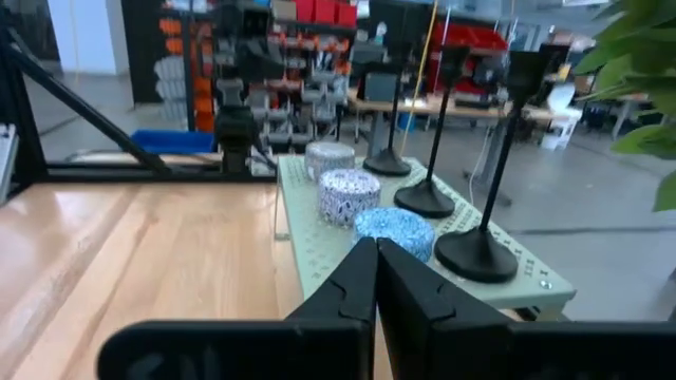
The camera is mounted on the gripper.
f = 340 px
[request] I'd like the distance from the camera to the spot at pixel 279,269.
[reply] 47.0 centimeters
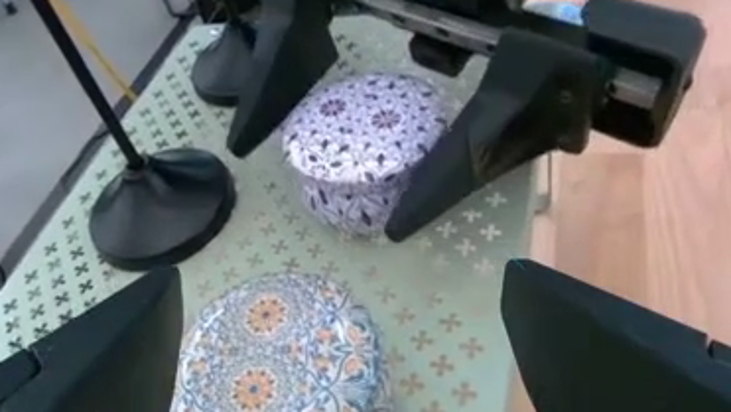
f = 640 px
[request] I'd like the distance from the camera to the spot at pixel 426,397.
[reply] 20.3 centimeters
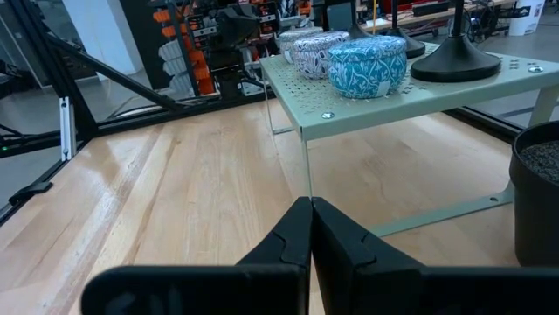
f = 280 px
[request] I'd like the distance from the camera to the spot at pixel 394,132.
[reply] 45.6 centimeters
